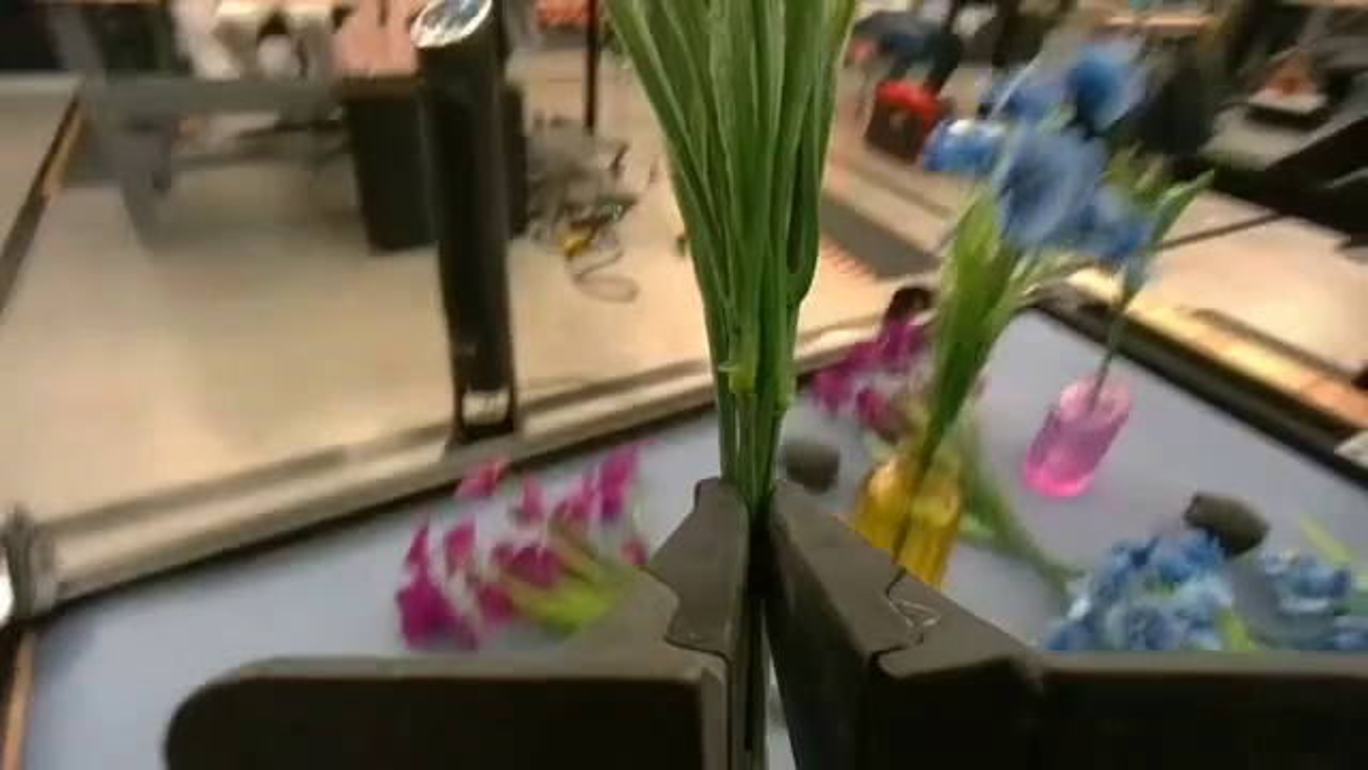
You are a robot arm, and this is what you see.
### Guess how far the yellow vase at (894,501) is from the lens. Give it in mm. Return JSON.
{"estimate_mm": 360}

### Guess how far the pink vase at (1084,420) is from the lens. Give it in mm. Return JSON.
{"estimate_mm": 481}

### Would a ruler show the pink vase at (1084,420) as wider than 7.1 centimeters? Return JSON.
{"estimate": false}

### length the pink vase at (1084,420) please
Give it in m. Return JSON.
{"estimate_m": 0.093}

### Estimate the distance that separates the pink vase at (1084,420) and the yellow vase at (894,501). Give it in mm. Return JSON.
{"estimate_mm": 212}

